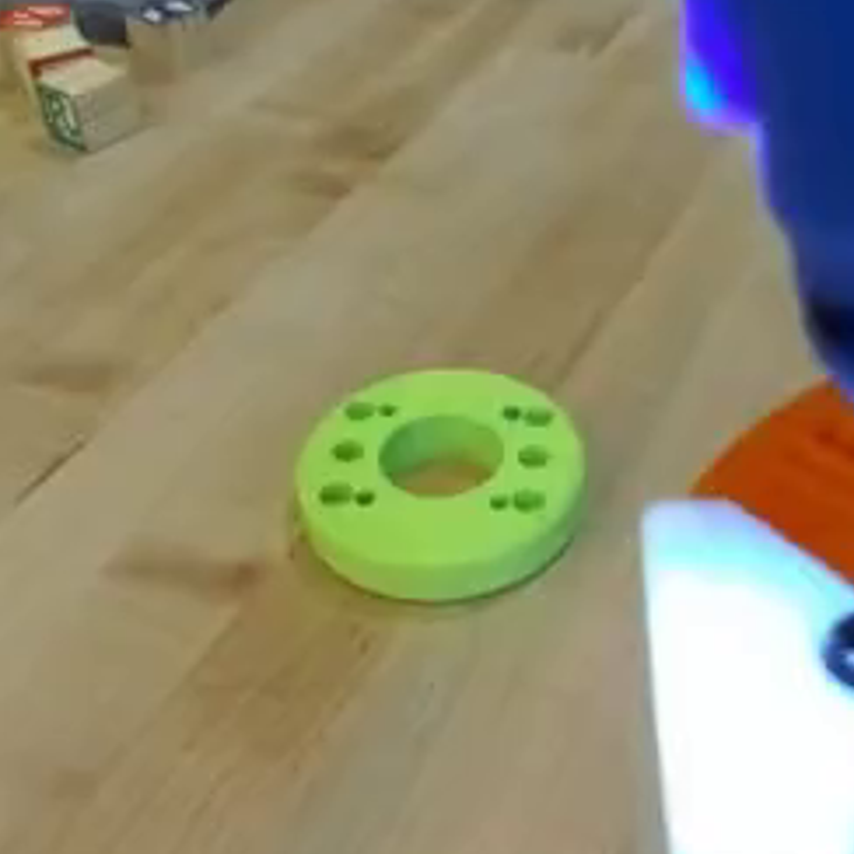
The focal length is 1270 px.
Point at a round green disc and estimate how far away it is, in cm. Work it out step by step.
Position in the image: (442, 460)
Opposite edges: (295, 486), (582, 486)
Apparent size = 582 - 295 = 287 px
Actual size ≈ 8.6 cm
Depth = focal length × actual size / apparent size = 1270 × 8.6 / 287 = 38.1 cm
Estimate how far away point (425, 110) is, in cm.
61.1
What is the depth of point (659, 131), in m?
0.596
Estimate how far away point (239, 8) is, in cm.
70.4
